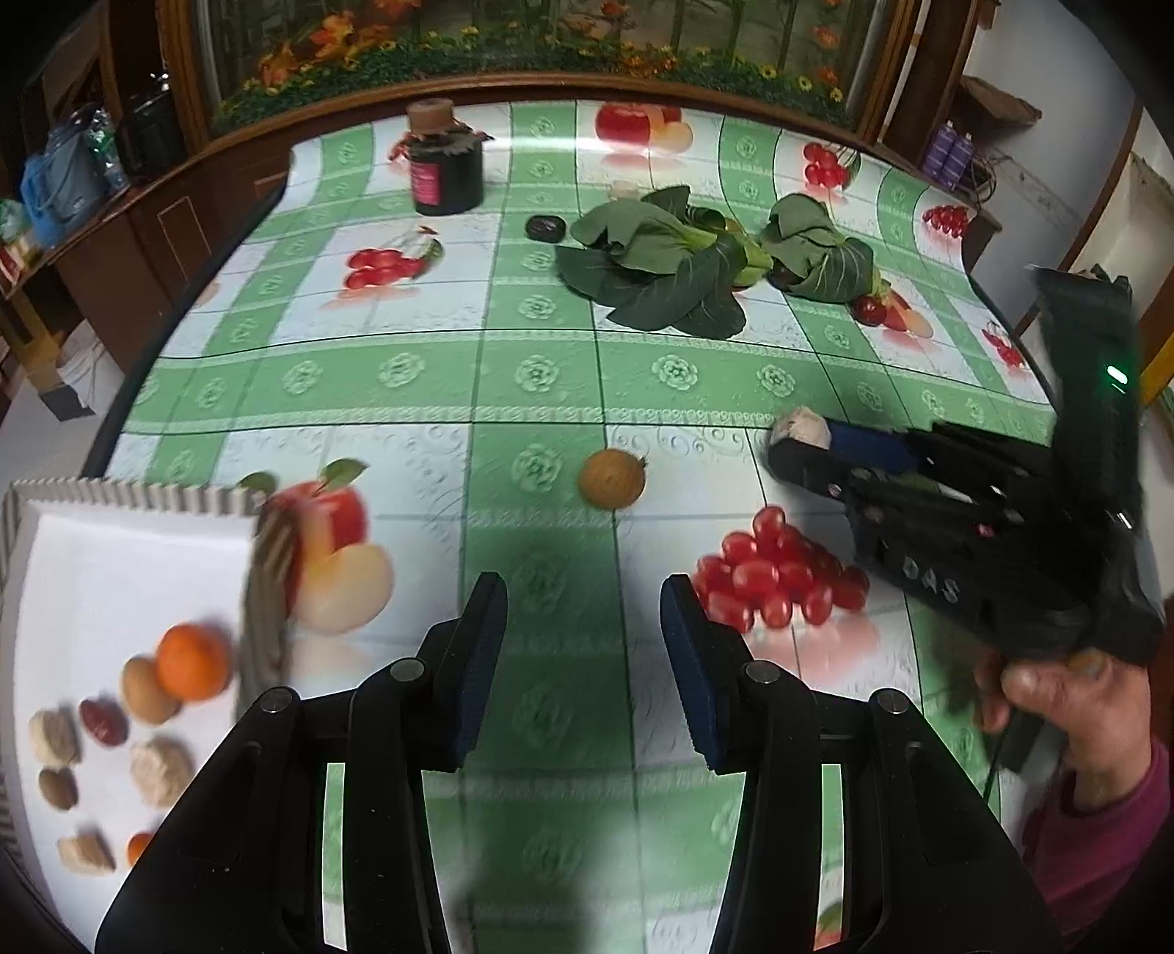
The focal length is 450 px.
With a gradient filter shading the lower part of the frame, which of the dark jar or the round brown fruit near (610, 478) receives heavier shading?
the round brown fruit

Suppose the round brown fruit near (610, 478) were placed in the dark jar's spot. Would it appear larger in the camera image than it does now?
no

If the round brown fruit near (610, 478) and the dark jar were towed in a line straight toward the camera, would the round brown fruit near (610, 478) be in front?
yes

